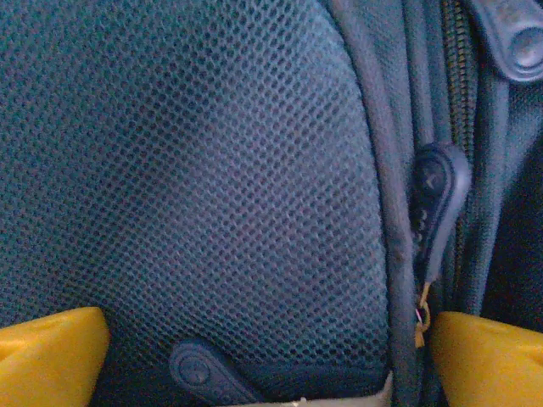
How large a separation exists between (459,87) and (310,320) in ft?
0.236

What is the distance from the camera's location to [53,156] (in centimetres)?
8.3

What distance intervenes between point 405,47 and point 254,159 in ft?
0.154

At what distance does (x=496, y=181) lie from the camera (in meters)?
0.091

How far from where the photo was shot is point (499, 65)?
8.3cm

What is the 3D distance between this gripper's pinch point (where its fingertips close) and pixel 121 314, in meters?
0.042

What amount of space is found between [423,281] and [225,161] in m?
0.057

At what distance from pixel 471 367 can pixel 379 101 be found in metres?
0.065

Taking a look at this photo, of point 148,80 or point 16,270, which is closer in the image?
point 148,80

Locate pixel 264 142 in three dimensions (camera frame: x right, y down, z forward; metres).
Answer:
(0.000, -0.014, 0.074)

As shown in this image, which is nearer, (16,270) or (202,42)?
(202,42)

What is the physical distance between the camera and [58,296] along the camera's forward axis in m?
0.096

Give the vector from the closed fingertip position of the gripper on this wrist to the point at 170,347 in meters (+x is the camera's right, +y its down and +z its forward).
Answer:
(-0.028, 0.006, 0.001)

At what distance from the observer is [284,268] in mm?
82

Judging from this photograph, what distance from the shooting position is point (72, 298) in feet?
0.315

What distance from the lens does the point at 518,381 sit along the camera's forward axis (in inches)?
2.50

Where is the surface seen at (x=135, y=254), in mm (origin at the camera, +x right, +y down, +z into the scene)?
(-35, 13, 89)

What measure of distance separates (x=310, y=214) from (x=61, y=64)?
67mm

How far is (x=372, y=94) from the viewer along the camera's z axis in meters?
0.071

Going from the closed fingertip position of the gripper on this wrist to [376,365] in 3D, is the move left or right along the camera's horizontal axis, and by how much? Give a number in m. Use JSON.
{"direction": "right", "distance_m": 0.025}

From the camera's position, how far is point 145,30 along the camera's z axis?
0.072m

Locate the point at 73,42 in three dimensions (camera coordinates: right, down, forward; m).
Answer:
(-0.044, -0.037, 0.075)

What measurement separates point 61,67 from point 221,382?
88 millimetres
